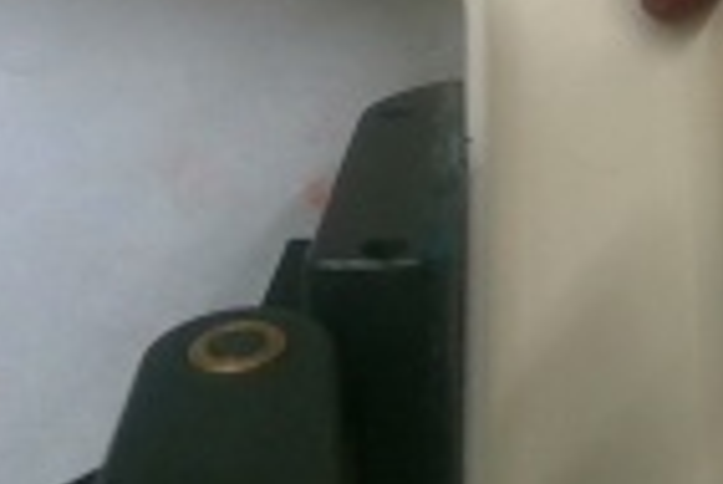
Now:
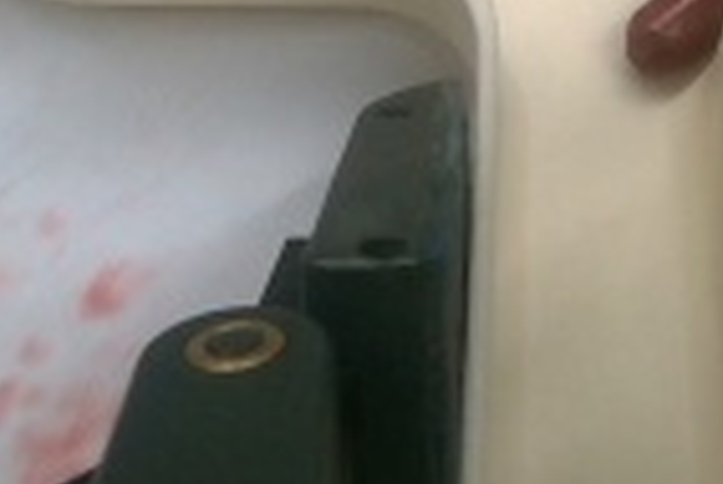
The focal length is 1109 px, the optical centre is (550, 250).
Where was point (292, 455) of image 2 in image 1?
on the gripper
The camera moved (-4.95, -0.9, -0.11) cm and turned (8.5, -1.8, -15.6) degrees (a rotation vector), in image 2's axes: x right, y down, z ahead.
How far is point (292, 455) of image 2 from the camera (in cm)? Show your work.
Same point in image 1: it moves with the camera, so can't triangulate
Depth ~ 6.1 cm
